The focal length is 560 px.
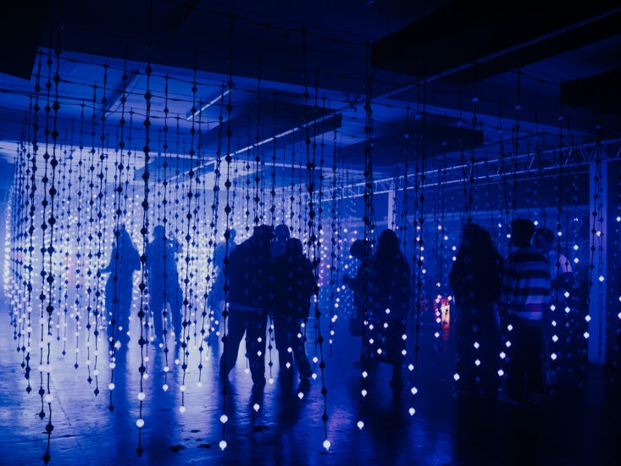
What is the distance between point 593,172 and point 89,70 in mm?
7107

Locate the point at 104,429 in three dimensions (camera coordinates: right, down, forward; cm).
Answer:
(-160, 153, 429)

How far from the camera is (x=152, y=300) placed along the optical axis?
333 inches

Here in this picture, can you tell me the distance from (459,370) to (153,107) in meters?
5.35

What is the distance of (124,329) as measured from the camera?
8063 millimetres

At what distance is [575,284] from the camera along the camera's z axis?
8.82 m

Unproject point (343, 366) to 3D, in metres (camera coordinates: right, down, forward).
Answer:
(0.42, 1.70, 7.16)

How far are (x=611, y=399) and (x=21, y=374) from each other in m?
6.25

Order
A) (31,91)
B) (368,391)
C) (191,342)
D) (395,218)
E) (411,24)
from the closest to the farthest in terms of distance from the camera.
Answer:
(411,24) < (368,391) < (31,91) < (191,342) < (395,218)

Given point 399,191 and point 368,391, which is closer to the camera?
point 368,391

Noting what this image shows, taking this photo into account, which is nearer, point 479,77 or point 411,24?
point 411,24

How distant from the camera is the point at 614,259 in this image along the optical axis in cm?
860

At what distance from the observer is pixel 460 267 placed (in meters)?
5.60

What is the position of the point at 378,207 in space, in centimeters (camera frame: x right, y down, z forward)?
(197, -75, 1650)

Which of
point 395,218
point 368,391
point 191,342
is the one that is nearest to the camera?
point 368,391

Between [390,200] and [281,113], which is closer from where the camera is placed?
[281,113]

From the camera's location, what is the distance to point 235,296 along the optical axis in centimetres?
596

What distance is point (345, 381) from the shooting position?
6250mm

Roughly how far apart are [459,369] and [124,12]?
185 inches

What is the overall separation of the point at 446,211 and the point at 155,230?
27.5 feet

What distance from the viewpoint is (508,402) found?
5.53 metres

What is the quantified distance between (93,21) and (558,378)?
649cm

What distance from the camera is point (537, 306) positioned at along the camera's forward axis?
17.7 ft
